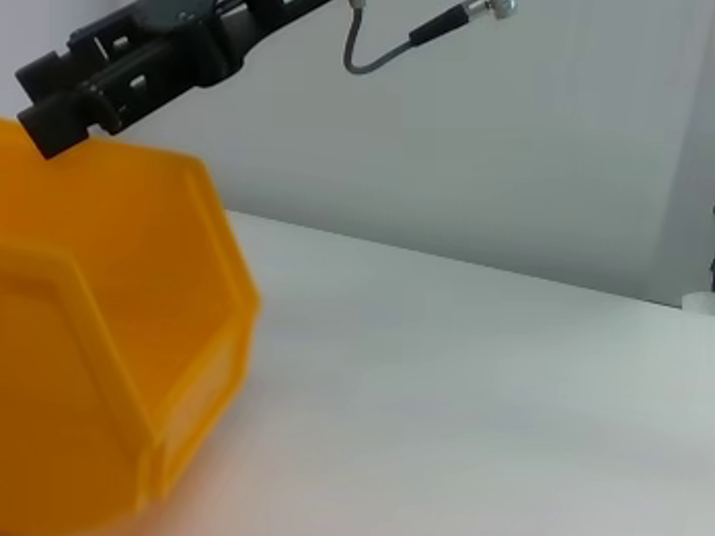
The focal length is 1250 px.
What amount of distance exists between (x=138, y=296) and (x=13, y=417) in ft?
0.38

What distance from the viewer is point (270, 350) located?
25.61 inches

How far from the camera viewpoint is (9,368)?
42.9cm

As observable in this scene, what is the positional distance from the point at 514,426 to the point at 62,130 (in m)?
0.26

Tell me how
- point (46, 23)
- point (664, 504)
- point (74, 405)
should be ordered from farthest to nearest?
point (46, 23), point (664, 504), point (74, 405)

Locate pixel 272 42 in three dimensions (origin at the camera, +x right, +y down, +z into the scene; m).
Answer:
(-0.057, -0.151, 0.832)

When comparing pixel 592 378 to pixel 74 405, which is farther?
pixel 592 378

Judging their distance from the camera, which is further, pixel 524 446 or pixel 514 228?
pixel 514 228

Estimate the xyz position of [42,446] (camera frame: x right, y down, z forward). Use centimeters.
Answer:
(-10.9, 6.2, 43.9)

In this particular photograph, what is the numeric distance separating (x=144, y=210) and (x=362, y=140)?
1.078 feet

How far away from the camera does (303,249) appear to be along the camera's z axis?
804mm

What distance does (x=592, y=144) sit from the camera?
2.646 ft

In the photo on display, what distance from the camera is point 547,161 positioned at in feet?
2.68

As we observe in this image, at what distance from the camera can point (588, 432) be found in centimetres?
61.4

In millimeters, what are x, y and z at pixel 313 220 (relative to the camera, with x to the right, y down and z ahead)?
(-31, -33, 868)

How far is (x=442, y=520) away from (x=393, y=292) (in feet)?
0.82

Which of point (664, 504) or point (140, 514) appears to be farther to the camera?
point (664, 504)

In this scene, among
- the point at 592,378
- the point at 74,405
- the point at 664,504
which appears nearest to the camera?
the point at 74,405

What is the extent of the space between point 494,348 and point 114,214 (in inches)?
9.88

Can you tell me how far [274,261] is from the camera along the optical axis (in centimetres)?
77.7

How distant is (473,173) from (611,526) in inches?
13.59

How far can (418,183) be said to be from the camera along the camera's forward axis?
0.84 meters

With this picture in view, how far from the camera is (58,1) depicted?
0.77 meters
